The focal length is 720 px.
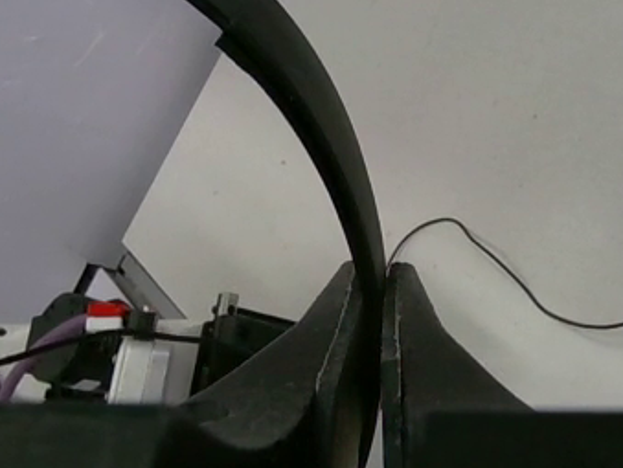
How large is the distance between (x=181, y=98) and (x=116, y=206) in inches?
6.84

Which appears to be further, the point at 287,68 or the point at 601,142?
the point at 601,142

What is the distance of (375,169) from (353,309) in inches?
23.07

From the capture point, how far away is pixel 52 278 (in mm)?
1030

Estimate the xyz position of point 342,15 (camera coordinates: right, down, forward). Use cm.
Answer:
(3.6, -24.9, 81.1)

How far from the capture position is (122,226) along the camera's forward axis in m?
1.053

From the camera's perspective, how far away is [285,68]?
0.109m

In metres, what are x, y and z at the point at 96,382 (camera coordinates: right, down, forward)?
(-0.129, 0.090, 0.467)

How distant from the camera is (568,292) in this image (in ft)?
1.643

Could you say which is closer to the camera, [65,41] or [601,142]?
[601,142]

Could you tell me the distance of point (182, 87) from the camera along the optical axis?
3.330 feet

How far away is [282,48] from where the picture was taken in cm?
11.0

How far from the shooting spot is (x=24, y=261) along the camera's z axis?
100.2 cm

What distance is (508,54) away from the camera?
24.00 inches

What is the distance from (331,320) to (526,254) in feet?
1.504

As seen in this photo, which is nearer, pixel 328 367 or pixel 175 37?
pixel 328 367

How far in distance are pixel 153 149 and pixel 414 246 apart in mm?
523

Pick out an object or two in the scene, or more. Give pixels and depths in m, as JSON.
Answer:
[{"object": "thin curved headband", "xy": [283, 37], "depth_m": 0.113}]
